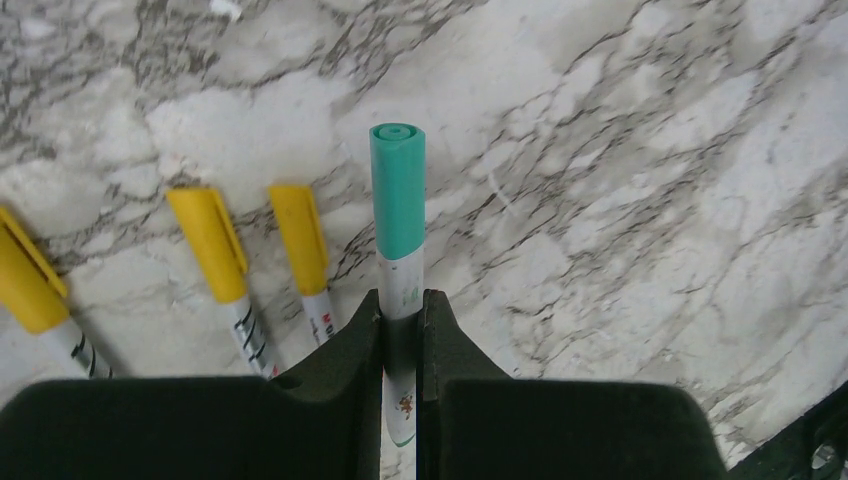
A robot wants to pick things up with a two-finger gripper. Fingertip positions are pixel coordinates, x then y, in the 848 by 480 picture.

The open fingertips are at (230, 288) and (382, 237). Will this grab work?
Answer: No

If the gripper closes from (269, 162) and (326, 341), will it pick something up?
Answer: Yes

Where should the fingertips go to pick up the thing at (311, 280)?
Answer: [[280, 159], [324, 343]]

